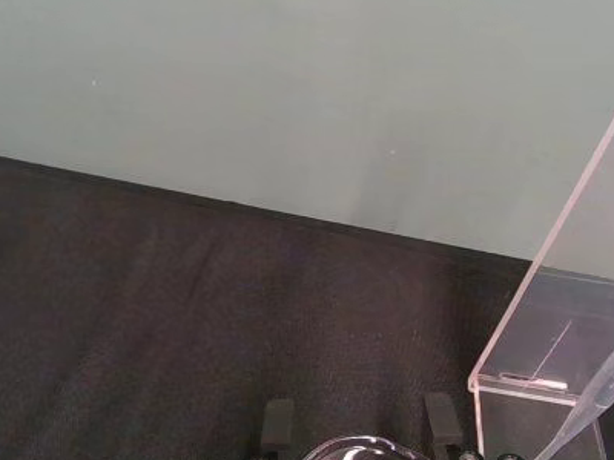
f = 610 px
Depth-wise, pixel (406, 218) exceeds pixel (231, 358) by 42cm.
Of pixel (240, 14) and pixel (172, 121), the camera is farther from pixel (172, 121).
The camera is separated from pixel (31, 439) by 20cm.
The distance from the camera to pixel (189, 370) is 23cm.
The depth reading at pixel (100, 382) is 22cm.
